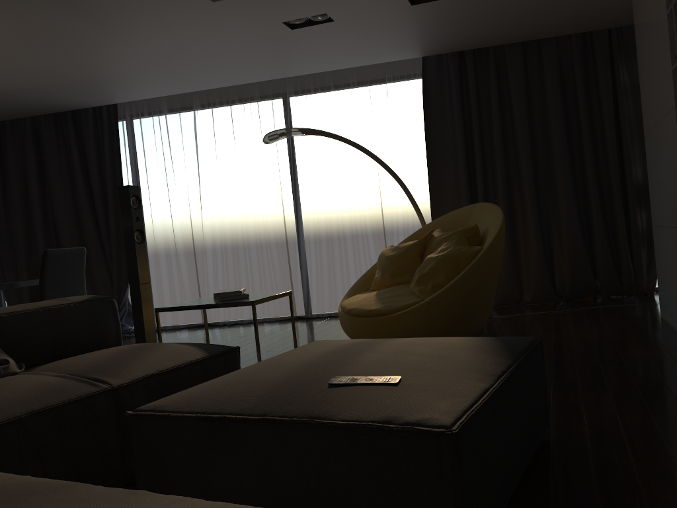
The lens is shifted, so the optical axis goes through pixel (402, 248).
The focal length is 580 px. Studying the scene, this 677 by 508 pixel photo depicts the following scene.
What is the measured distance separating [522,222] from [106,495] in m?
5.01

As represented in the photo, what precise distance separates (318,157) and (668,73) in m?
3.80

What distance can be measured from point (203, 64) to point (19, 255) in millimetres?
3391

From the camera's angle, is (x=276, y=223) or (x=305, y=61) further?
(x=276, y=223)

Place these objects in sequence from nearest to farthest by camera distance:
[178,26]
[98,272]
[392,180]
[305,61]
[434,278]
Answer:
1. [434,278]
2. [178,26]
3. [305,61]
4. [392,180]
5. [98,272]

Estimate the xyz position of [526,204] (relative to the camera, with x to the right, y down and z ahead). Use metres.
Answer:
(1.20, -0.42, 5.62)

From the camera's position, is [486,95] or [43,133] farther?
[43,133]

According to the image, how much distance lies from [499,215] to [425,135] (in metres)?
2.09

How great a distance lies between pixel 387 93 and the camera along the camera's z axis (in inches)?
240

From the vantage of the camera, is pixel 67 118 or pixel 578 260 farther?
pixel 67 118

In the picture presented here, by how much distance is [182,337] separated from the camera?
5.98 metres

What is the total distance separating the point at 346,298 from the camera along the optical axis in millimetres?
4483

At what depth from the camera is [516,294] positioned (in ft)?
18.9

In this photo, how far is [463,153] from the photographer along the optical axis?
5641 mm

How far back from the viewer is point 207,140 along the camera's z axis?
21.2 feet

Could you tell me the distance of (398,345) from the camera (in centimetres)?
204

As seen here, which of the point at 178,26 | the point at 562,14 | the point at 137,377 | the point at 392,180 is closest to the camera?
the point at 137,377

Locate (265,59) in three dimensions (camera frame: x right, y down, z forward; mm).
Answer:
(-1221, -1685, 5188)

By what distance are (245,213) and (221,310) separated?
114 cm

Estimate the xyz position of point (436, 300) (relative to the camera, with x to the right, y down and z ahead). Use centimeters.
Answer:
(20, 31, 341)

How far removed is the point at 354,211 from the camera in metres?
6.24

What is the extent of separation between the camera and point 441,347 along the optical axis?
1988mm

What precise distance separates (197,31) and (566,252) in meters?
3.76
